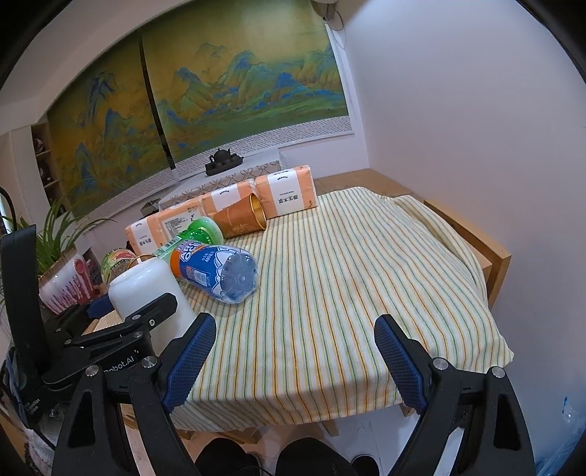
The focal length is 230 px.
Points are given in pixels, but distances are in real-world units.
how far the point at (308, 171) from the point at (195, 207)
~9.3 inches
how far the point at (268, 379) from the point at (391, 294)
~5.7 inches
how far the point at (234, 207) from the point at (373, 209)
~9.7 inches
